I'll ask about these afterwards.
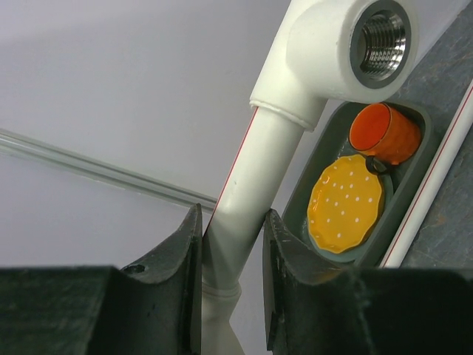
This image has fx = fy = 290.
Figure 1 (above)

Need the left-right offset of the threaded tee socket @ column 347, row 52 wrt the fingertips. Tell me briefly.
My estimate is 3.6 cm to the right.
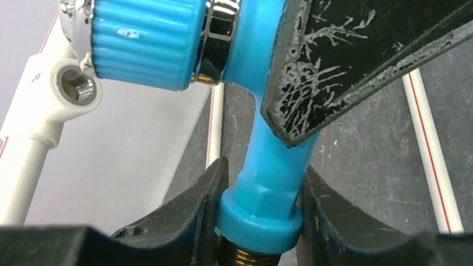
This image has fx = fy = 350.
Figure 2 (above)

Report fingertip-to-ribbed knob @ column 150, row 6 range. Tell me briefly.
roughly 9.2 cm
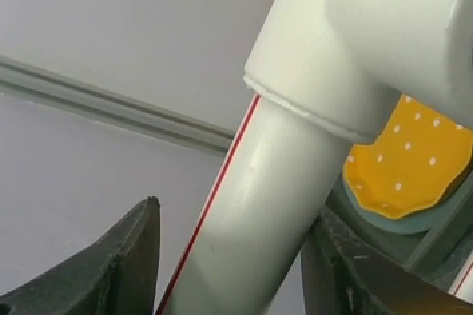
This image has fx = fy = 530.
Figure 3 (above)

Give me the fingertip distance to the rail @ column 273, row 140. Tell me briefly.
Estimated at 4.0 cm.
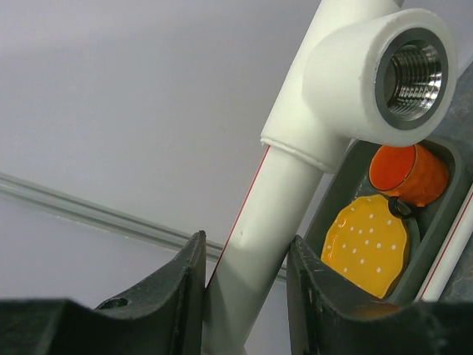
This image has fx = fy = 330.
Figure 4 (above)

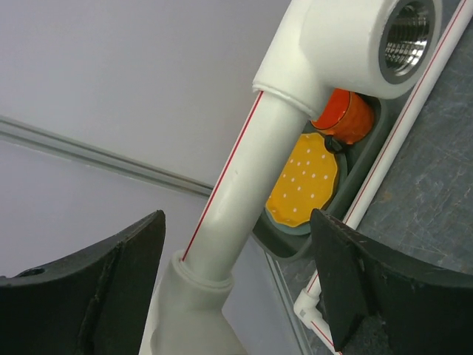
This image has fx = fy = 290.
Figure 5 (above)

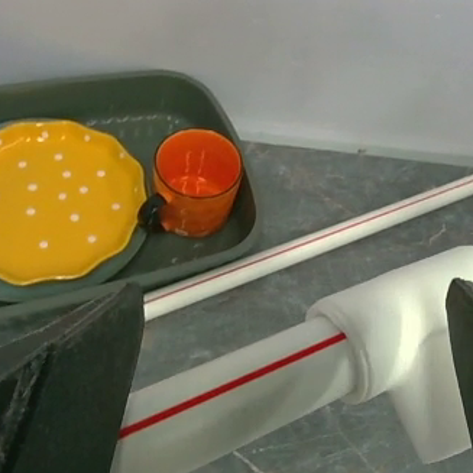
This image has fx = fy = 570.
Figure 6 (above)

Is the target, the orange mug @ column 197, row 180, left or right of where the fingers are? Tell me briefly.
Left.
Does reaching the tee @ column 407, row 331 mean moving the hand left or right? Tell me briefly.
The answer is right.
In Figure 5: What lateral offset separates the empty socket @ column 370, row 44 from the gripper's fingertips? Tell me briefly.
4.4 cm to the right.
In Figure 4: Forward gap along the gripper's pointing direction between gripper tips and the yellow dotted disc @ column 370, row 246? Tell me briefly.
Roughly 21.1 cm ahead of the tips.
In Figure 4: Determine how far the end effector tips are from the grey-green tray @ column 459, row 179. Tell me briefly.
38.0 cm, roughly.
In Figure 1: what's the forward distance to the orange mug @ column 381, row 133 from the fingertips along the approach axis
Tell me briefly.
27.3 cm from the fingertips.
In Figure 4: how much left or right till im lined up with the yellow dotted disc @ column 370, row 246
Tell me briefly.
Just about 19.8 cm to the right.
